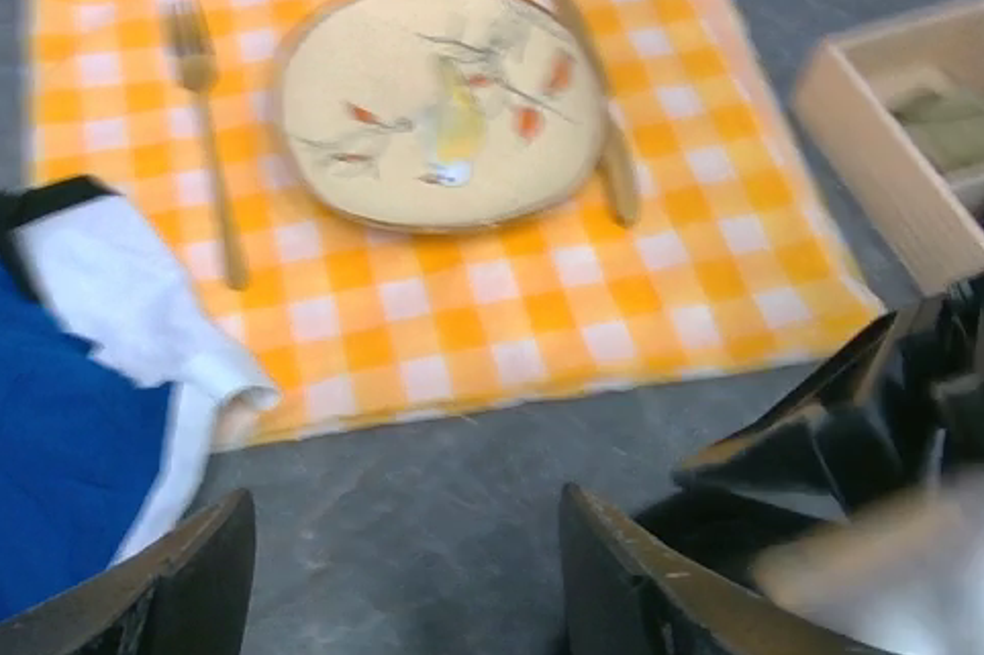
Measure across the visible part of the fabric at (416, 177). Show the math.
True size ≈ 45.3 cm
Endpoints: (39, 177), (803, 177)
Apparent size = 803 - 39 = 764 px
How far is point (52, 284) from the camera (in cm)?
42.7
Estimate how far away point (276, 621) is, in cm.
37.3
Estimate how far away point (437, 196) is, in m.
0.456
